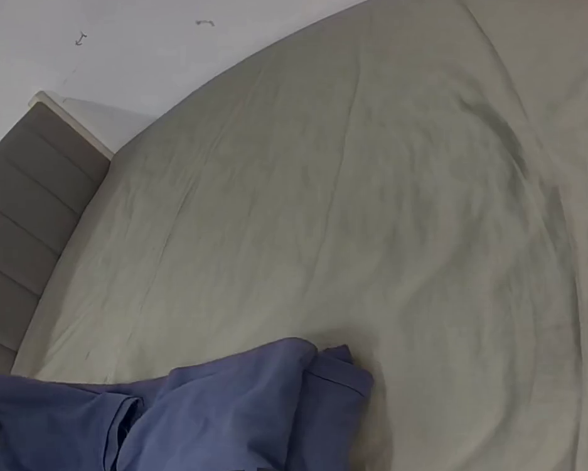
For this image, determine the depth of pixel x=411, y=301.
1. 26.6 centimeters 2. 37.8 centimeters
1. 26.6 centimeters
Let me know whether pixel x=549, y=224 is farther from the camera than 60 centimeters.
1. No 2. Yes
1. No
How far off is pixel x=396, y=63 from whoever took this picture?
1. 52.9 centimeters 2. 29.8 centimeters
1. 52.9 centimeters
